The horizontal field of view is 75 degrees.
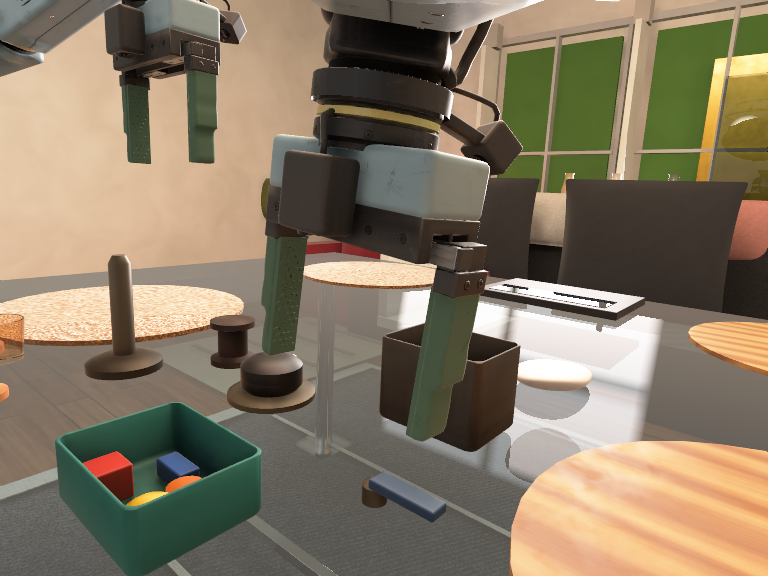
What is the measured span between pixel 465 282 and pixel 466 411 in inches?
10.75

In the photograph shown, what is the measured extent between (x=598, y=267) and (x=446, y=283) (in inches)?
113.84

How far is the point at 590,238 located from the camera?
9.355 feet

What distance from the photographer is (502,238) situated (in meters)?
3.20

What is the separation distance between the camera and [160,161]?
11.762ft

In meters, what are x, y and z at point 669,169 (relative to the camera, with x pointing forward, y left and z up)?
(3.528, -2.025, 0.840)

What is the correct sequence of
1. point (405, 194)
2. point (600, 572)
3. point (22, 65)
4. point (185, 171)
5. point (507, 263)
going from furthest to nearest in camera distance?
point (185, 171)
point (507, 263)
point (22, 65)
point (600, 572)
point (405, 194)

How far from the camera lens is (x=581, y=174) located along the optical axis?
3.92 metres

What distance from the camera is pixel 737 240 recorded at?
272.4 centimetres

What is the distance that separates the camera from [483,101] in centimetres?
28.4

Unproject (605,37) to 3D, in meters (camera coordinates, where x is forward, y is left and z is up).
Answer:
(3.778, -1.682, 1.903)

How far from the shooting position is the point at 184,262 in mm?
3844

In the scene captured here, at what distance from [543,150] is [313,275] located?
329.6 cm

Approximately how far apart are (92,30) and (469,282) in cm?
382.9

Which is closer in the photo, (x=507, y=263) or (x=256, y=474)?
(x=256, y=474)

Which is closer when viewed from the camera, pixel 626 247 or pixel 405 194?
pixel 405 194

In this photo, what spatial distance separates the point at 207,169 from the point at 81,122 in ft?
2.96

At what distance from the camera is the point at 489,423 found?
1.565 feet

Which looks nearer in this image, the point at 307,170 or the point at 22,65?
the point at 307,170

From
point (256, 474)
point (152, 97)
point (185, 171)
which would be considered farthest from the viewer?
point (185, 171)

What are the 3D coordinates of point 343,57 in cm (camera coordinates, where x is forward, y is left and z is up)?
(22.6, 1.8, 10.5)

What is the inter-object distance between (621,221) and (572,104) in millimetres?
1599

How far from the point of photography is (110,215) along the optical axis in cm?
338.5
